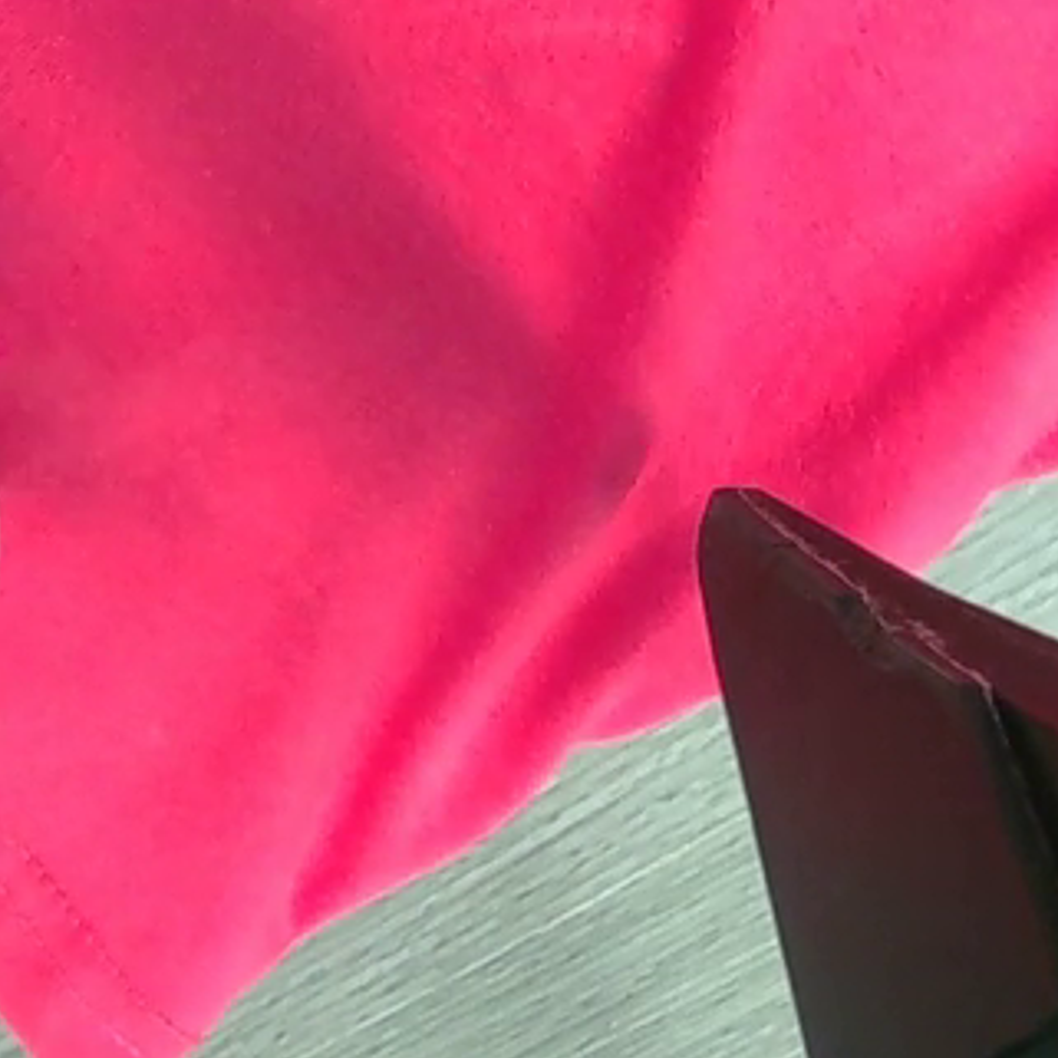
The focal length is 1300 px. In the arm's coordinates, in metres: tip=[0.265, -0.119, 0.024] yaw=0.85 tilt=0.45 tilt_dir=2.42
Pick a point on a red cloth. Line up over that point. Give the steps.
Red cloth: pixel (370, 74)
Where the gripper would land: (357, 446)
Error right in the picture ≈ 0.002 m
Error up in the picture ≈ 0.047 m
Picture right, in the arm's axes = (cos(yaw), sin(yaw)) = (cos(0.85), sin(0.85)) = (0.660, 0.751)
Picture up, in the arm's axes = (-sin(yaw), cos(yaw)) = (-0.751, 0.660)
Move = error right * picture right + error up * picture up = 0.002 * (0.660, 0.751) + 0.047 * (-0.751, 0.660) = (-0.034, 0.033) m
Goal = tip + move = (0.265, -0.119) + (-0.034, 0.033) = (0.231, -0.086) m
Length of the move = sqrt((-0.034)^2 + 0.033^2) = 0.047 m
Lined up already (within 0.02 m)? 0.047 >= 0.02, so no
